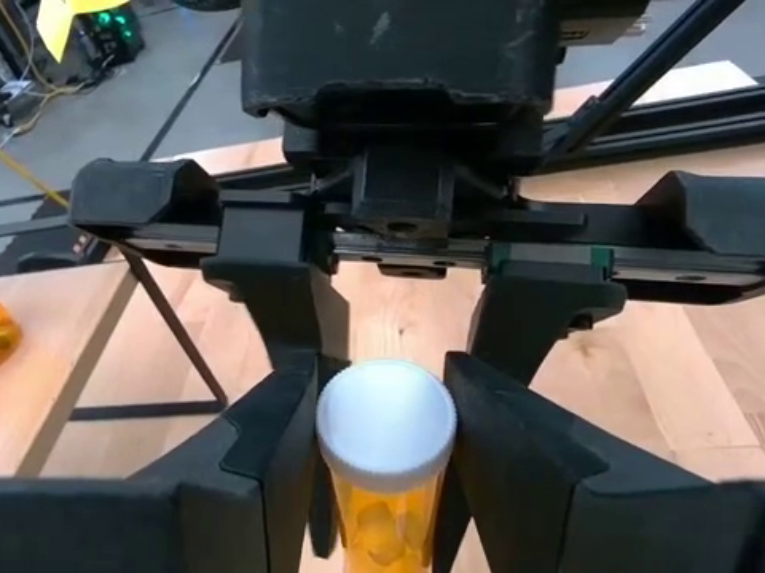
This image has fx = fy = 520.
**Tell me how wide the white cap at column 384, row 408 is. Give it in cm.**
2.5

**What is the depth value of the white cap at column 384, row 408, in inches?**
3.8

